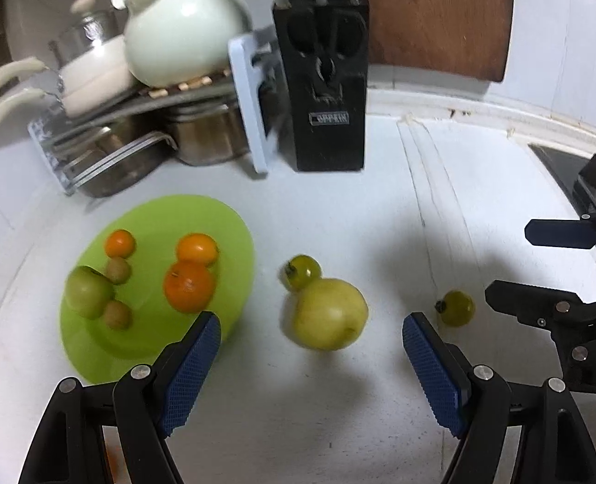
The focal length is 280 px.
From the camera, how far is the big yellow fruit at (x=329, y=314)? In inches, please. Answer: 6.5 inches
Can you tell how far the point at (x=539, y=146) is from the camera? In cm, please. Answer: 34.6 centimeters
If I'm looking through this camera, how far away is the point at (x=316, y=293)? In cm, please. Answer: 17.4 centimeters
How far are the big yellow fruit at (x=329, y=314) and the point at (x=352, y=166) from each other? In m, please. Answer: 0.209 meters
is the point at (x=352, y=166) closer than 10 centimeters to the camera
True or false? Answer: false
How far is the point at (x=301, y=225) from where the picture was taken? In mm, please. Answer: 278 millimeters
